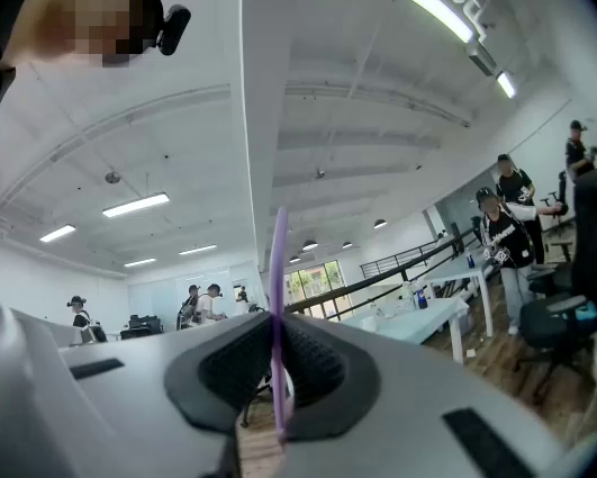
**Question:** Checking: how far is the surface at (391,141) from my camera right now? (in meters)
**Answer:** ~3.46 m

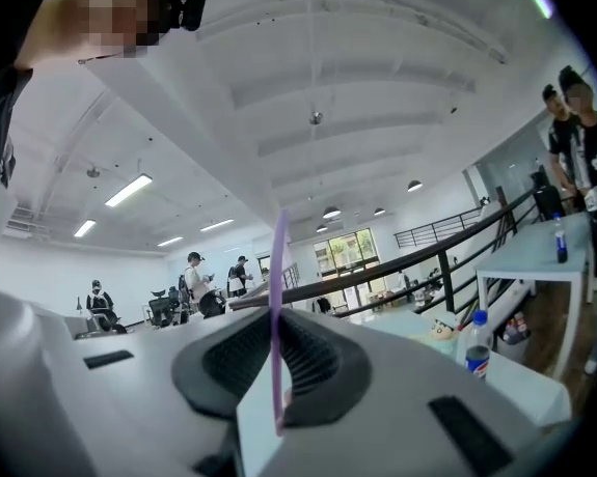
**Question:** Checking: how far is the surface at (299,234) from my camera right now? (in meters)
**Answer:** ~6.95 m

